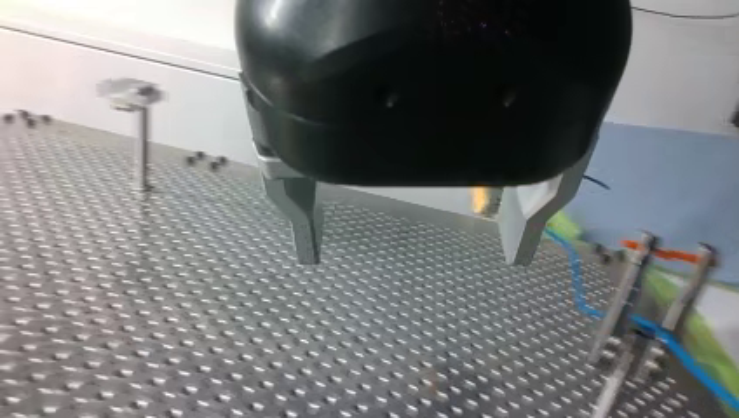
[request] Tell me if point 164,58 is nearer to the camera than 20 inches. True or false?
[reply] false
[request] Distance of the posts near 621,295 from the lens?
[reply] approximately 8.7 inches
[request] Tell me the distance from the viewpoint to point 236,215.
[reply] approximately 21.8 inches
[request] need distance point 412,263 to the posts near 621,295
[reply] approximately 12.6 inches
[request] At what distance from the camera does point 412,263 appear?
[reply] approximately 21.0 inches
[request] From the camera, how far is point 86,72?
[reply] approximately 45.1 inches
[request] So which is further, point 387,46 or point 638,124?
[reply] point 638,124
